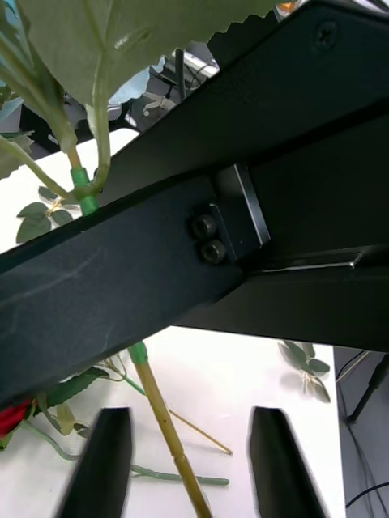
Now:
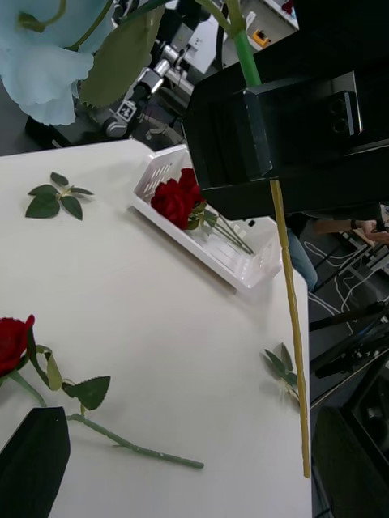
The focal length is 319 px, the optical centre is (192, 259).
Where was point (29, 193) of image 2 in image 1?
[18, 216]
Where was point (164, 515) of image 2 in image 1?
out of view
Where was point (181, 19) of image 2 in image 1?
out of view
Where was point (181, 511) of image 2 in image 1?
out of view
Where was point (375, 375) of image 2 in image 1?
out of view
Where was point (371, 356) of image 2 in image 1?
out of view
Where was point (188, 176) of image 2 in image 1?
hidden
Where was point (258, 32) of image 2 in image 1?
out of view
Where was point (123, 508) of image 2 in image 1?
out of view
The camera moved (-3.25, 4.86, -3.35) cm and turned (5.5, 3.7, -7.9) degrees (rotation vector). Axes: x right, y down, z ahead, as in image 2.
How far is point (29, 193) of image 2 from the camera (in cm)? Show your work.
In image 1: (18, 216)
Lens distortion: small
With the camera's turn undone = (18, 216) rotated by (-5.5, -3.7, 7.9) degrees = (-2, 220)
Disparity in x = -2 - 29 = -31 px
Pixels from centre = -2 - 192 = -194 px
Depth = (focal length * move right - pixels from centre * move ahead) / disparity = (319 * (-3.25) - (-194) * (-3.35)) / (-31) = (-1036.75 - 649.9) / (-31) = -1686.65 / (-31) = 54.4 cm
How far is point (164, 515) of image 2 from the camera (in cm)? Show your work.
In image 1: out of view, so can't triangulate
Estimated depth: about 32.1 cm
